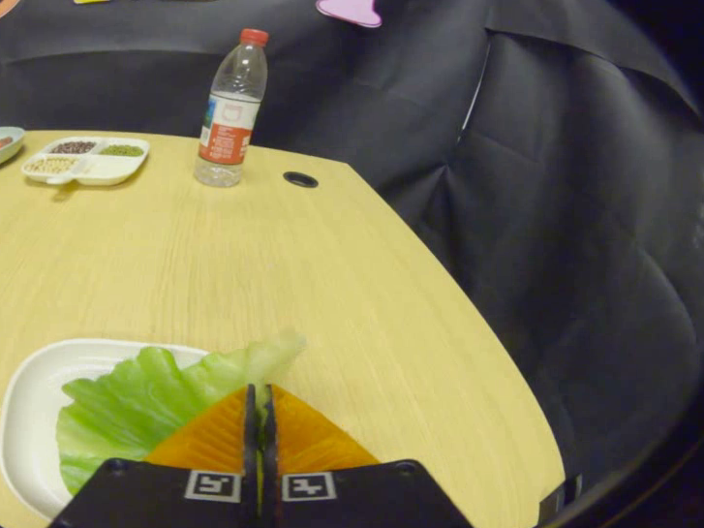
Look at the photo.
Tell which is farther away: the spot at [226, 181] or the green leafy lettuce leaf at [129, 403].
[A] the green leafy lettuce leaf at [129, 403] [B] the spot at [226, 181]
B
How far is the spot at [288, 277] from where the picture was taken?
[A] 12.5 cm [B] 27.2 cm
B
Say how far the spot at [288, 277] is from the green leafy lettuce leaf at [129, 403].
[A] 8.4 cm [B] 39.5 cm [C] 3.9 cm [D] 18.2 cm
D
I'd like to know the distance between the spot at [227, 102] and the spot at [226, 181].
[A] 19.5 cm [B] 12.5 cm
B
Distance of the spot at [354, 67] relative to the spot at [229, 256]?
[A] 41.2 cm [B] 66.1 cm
B
